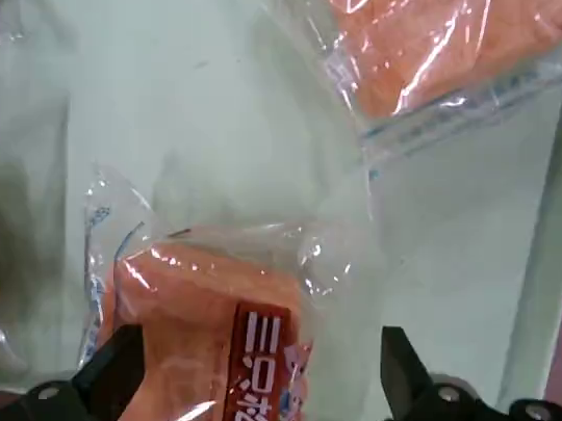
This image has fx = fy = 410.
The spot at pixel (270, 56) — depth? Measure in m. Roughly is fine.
0.18
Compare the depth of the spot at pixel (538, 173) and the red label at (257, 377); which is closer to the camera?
red label at (257, 377)
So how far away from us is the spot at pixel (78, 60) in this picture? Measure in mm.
186
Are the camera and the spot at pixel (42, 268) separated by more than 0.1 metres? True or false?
True
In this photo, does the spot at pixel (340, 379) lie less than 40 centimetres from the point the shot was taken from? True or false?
True
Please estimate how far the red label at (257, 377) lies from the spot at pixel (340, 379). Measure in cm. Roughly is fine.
7
